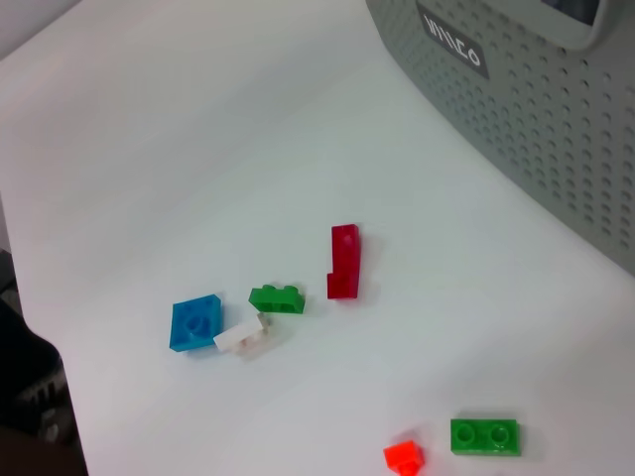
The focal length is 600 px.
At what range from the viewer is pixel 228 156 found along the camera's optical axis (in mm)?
467

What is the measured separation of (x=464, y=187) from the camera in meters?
0.368

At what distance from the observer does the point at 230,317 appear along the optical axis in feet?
1.291

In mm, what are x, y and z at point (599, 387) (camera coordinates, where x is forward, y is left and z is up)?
(287, -130, -69)

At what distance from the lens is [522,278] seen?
0.327 metres

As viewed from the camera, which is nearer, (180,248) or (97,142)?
(180,248)

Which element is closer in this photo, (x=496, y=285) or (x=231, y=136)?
(x=496, y=285)

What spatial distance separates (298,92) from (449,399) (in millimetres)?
267

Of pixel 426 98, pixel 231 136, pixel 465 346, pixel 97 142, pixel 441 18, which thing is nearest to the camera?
pixel 441 18

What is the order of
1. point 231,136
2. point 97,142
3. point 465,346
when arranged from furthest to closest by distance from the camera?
1. point 97,142
2. point 231,136
3. point 465,346

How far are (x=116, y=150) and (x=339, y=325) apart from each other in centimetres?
28.8

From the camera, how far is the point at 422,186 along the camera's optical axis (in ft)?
1.249

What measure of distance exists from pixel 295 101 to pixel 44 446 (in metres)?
1.033

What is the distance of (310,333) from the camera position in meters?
0.364

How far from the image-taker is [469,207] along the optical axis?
0.360m

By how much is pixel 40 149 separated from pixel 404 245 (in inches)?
15.50

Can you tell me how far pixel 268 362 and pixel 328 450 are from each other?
0.067 m

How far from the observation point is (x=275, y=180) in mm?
436

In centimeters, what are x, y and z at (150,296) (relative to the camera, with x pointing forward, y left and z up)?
(43.2, 12.4, -4.0)

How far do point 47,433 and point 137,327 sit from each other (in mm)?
1043

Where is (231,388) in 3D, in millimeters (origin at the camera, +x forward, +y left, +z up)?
(368, 56, -90)

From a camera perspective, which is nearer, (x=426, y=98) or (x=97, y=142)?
(x=426, y=98)

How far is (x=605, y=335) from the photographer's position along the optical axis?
0.296 metres
